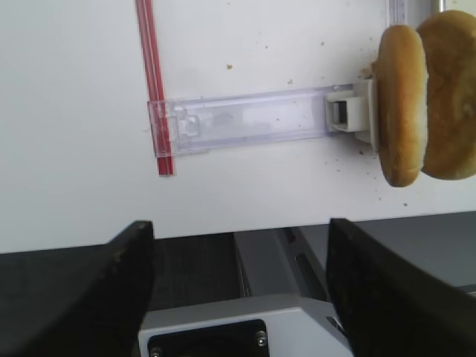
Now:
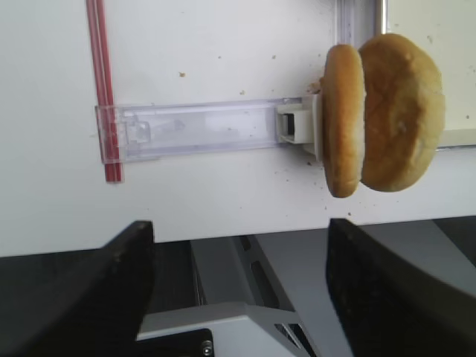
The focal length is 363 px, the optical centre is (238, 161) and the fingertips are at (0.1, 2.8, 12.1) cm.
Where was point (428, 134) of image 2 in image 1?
out of view
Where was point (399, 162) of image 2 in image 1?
[465, 148]
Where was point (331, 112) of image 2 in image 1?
[389, 97]
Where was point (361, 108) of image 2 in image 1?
[423, 92]
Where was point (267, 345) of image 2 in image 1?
[320, 338]
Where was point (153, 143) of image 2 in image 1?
[203, 136]
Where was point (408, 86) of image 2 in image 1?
[474, 66]
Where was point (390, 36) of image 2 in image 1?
[452, 13]
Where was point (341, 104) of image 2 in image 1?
[402, 88]
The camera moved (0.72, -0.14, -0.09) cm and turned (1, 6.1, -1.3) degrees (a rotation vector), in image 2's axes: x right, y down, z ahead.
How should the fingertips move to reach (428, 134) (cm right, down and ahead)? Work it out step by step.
Same point in image 1: out of view, so can't triangulate
Depth by eye ≈ 17.3 cm
Right of the camera ≈ 8.9 cm
Down from the camera ≈ -1.3 cm
Offset = (right, down, depth) - fingertips = (8.9, -1.3, 17.3) - (0.1, 2.8, 12.1) = (8.8, -4.1, 5.2) cm
Between the fingers? no
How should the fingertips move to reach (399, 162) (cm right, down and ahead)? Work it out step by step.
Same point in image 1: (465, 148)
Lens distortion: small, but the parallax is too slight for a reliable depth
Depth by eye ≈ 18.9 cm
Right of the camera = (x - centre x) × depth / focal length = (399 - 238) × 18.9 / 363 = 8.4 cm
Down from the camera = (y - centre y) × depth / focal length = (162 - 161) × 18.9 / 363 = 0.1 cm
Offset = (right, down, depth) - fingertips = (8.4, 0.1, 18.9) - (0.1, 2.8, 12.1) = (8.3, -2.7, 6.8) cm
Between the fingers? no
